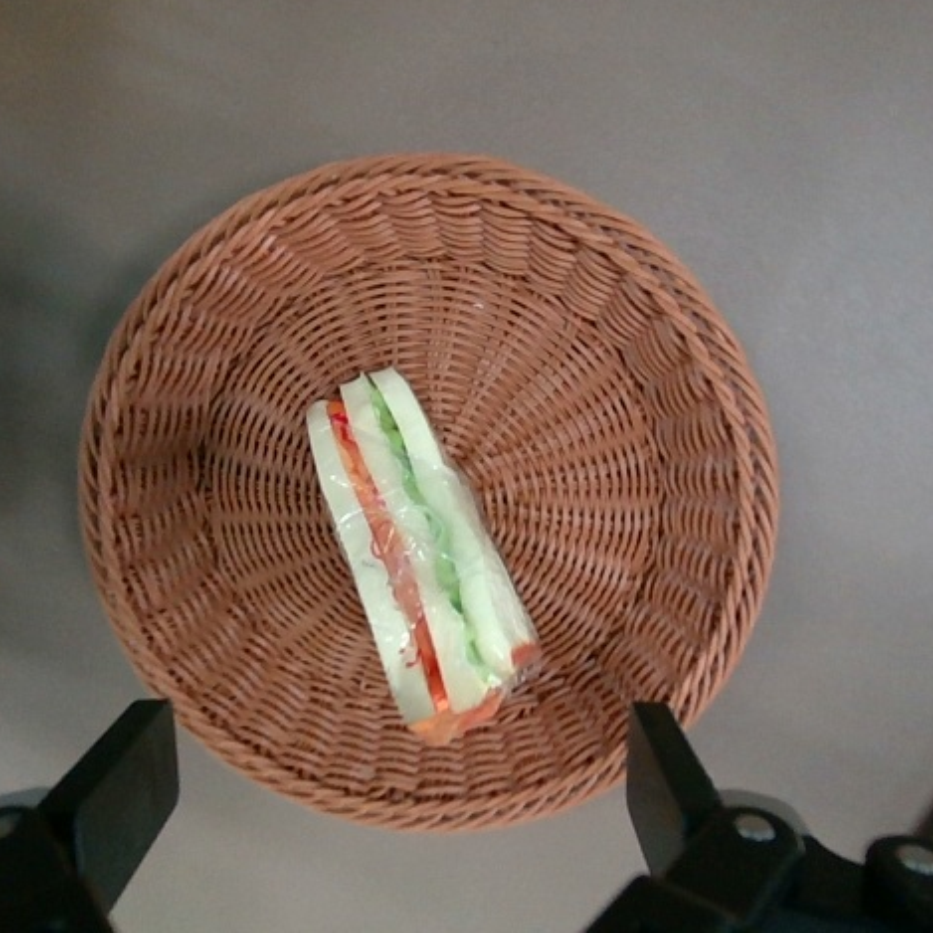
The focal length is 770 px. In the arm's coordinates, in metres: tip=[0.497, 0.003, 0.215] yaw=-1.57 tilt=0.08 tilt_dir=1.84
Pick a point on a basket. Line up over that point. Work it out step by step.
Basket: at (659, 396)
Where the gripper would land: (453, 548)
Error right in the image ~ 0.085 m
Error up in the image ~ 0.048 m
Image right, in the arm's axes = (cos(yaw), sin(yaw)) = (cos(-1.57), sin(-1.57)) = (0.001, -1.000)
Image up, in the arm's axes = (-sin(yaw), cos(yaw)) = (1.000, 0.001)
Move = error right * image right + error up * image up = 0.085 * (0.001, -1.000) + 0.048 * (1.000, 0.001) = (0.048, -0.085) m
Target = tip + move = (0.497, 0.003) + (0.048, -0.085) = (0.545, -0.082) m
Distance to move = sqrt(0.048**2 + (-0.085)**2) = 0.098 m
Lined up before moving (within 0.02 m)? 0.098 >= 0.02, so no
